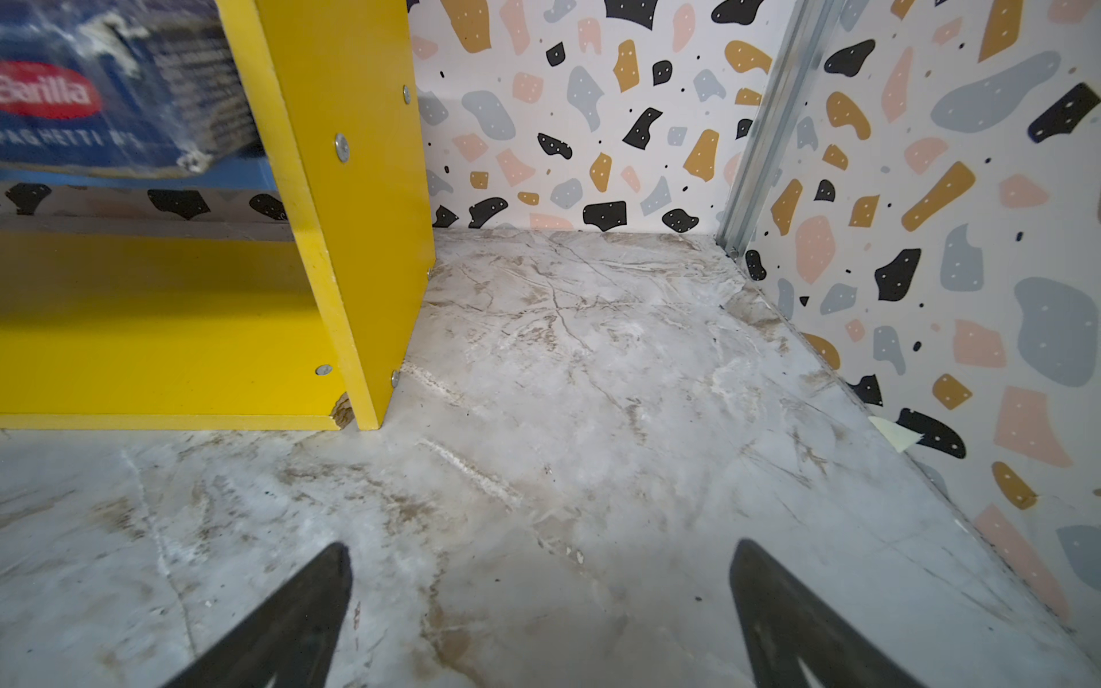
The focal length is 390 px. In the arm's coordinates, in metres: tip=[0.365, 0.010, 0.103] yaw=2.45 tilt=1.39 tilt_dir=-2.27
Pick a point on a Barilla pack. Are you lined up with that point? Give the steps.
Barilla pack: at (120, 82)
Going straight down, the gripper lands at: (523, 681)
Error right in the image ≈ -0.109 m
Error up in the image ≈ 0.069 m
Image right, in the arm's axes = (cos(yaw), sin(yaw)) = (cos(2.45), sin(2.45)) = (-0.770, 0.638)
Image up, in the arm's axes = (-sin(yaw), cos(yaw)) = (-0.638, -0.770)
Move = error right × image right + error up × image up = -0.109 × (-0.770, 0.638) + 0.069 × (-0.638, -0.770) = (0.040, -0.123) m
Goal = tip + move = (0.365, 0.010) + (0.040, -0.123) = (0.405, -0.113) m
Distance to move = √(0.040² + (-0.123)²) = 0.129 m
Lined up (within 0.02 m)? 0.129 ≥ 0.02, so no
